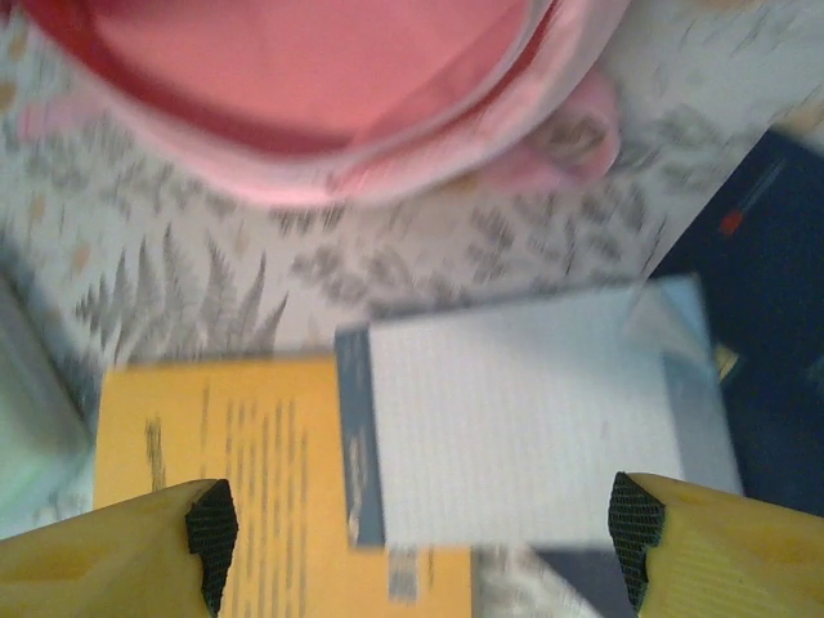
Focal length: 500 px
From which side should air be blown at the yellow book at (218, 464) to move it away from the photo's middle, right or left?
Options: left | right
right
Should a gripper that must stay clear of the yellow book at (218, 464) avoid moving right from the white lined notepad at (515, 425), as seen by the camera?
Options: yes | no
no
